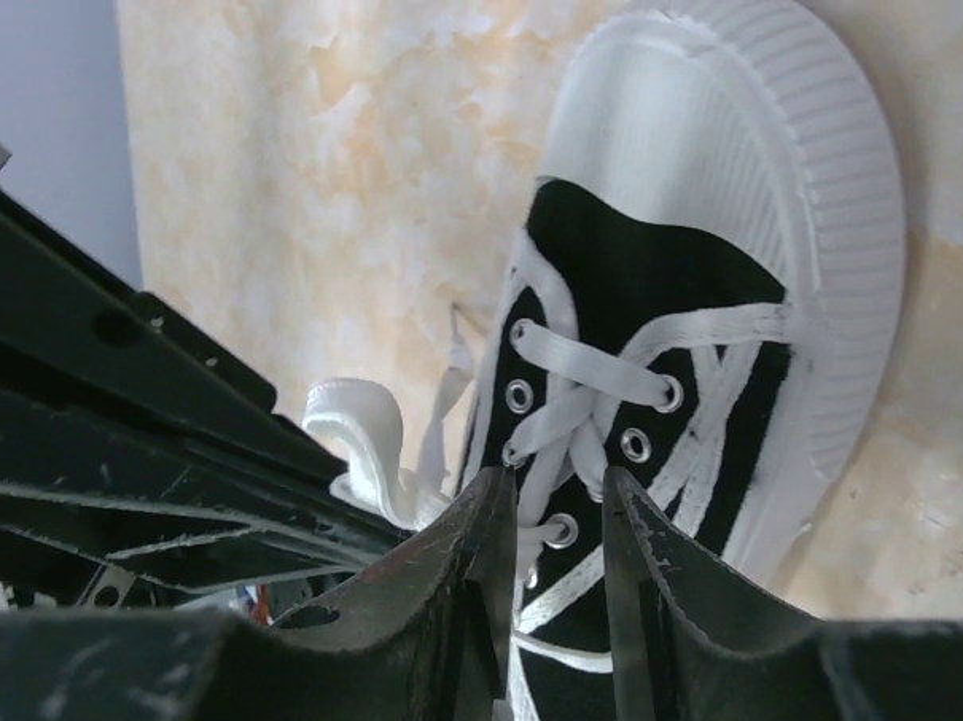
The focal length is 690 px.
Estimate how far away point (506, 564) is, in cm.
13.2
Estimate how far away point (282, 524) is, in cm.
13.9
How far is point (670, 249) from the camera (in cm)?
15.1
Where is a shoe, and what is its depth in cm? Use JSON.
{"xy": [701, 301], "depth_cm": 14.8}
